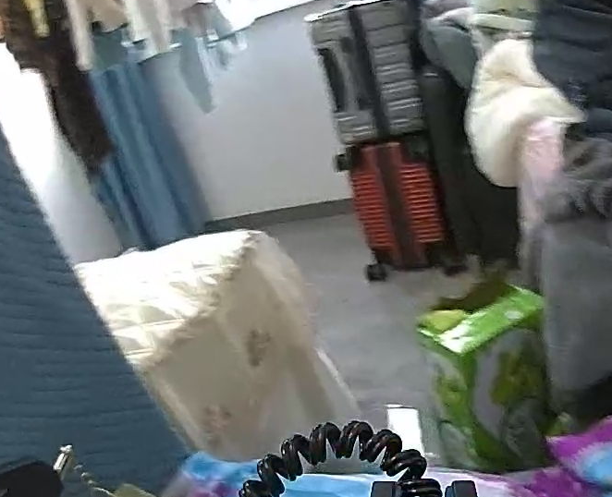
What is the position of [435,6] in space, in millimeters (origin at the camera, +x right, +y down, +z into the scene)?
(358, -750, 1593)

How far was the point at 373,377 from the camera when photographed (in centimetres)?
138.1

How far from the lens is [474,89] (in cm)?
135.4

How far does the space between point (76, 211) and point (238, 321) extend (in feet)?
6.286

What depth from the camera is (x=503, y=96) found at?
1128 millimetres

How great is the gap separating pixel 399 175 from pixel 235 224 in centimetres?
123.1

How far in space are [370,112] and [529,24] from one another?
54.4 cm

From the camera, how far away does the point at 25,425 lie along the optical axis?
1.483 ft

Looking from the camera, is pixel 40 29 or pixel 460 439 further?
pixel 40 29

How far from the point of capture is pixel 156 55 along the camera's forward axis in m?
2.408

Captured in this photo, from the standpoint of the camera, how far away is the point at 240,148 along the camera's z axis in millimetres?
2517

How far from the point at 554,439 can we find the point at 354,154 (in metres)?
1.124

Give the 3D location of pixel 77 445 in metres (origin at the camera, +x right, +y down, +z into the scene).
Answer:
(-0.227, 0.176, 0.492)

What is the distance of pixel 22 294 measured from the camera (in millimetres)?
483

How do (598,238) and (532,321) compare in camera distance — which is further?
(532,321)

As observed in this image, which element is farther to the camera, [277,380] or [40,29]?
[40,29]

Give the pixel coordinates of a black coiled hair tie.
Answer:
(327,473)

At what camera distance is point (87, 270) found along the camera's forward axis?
38.61 inches
